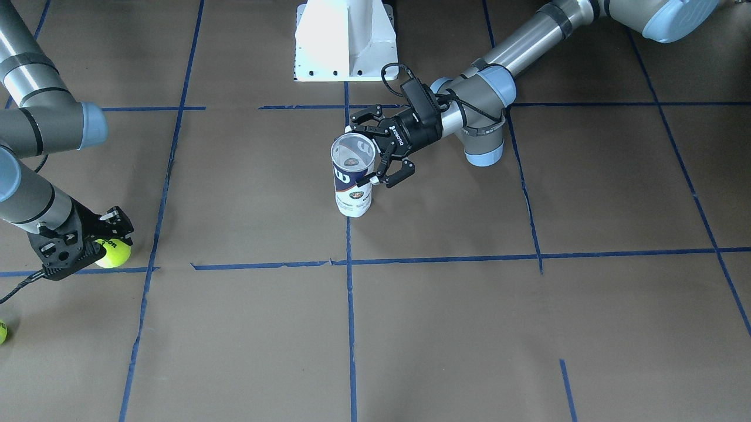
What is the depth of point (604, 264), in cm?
85.6
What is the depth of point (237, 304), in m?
0.790
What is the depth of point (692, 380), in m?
0.771
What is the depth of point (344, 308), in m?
0.797
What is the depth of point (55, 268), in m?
0.598
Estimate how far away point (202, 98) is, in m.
0.982
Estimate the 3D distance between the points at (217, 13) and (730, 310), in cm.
140.4
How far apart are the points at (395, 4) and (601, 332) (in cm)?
97.6
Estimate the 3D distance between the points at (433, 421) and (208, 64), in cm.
96.7
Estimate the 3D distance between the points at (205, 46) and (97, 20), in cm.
29.9
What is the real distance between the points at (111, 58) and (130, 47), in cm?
5.6
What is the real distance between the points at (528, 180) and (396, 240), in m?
0.344
